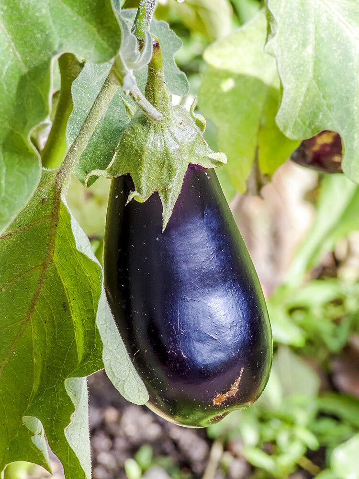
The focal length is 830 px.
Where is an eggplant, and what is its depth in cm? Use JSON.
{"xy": [186, 301], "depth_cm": 48.8}
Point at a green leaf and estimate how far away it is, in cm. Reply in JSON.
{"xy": [244, 101], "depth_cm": 72.0}
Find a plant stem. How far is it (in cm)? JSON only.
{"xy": [84, 134], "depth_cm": 46.1}
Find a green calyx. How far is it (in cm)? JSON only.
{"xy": [160, 145], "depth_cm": 47.0}
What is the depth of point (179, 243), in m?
0.485
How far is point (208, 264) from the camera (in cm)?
49.2
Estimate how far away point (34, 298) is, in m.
0.509
